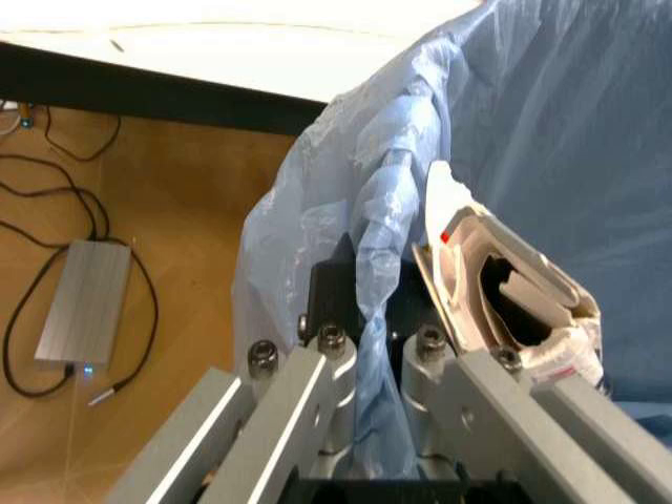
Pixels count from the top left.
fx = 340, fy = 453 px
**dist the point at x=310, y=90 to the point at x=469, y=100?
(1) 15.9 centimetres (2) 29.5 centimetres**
1

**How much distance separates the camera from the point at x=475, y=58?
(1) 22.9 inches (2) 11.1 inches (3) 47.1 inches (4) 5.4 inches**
4

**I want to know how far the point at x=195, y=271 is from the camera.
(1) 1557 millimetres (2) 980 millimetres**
2

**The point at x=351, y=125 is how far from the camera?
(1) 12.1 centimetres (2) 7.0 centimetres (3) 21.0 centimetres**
1

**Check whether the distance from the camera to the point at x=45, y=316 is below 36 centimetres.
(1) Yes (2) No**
2

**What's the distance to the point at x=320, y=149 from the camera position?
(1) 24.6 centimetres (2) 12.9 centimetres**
2

